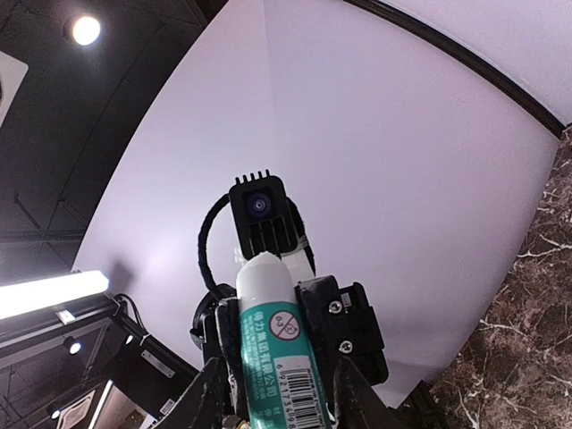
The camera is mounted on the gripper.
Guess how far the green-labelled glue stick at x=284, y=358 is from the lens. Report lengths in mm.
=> It's 80 mm away.
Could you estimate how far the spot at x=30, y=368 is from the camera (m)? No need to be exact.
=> Close to 2.57 m.
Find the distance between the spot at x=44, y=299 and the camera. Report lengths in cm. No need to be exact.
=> Roughly 45 cm.
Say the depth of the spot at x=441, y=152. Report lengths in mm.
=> 601 mm from the camera.
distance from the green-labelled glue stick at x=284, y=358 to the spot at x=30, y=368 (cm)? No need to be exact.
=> Around 433 cm, point to point.
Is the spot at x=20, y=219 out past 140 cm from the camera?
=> yep
